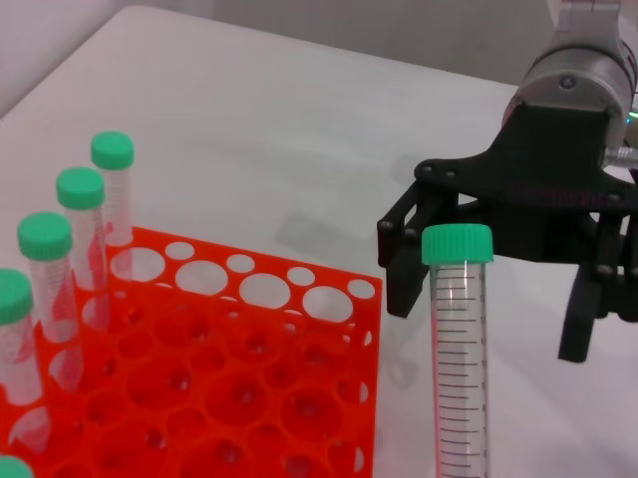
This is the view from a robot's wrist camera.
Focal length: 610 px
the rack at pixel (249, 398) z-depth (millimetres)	298
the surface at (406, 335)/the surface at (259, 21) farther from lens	surface at (259, 21)
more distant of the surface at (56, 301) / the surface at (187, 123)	surface at (187, 123)
